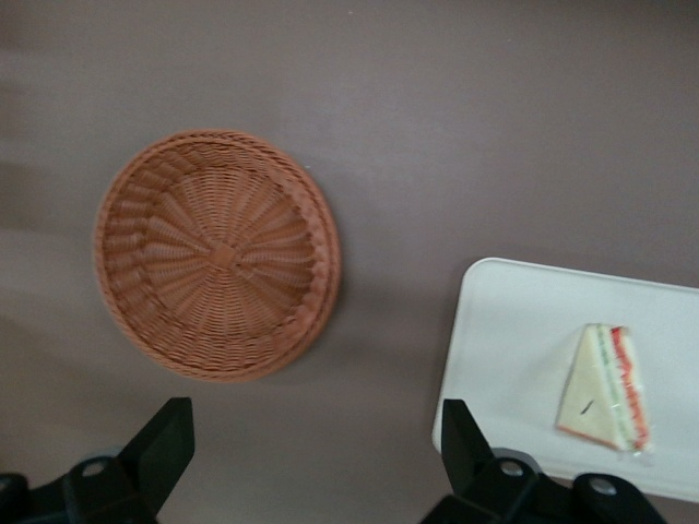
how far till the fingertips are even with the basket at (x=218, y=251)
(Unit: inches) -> about 14 inches
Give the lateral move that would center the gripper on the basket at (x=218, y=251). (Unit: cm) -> left 15 centimeters
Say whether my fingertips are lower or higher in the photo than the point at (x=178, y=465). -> higher
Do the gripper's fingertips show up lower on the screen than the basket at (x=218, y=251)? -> yes
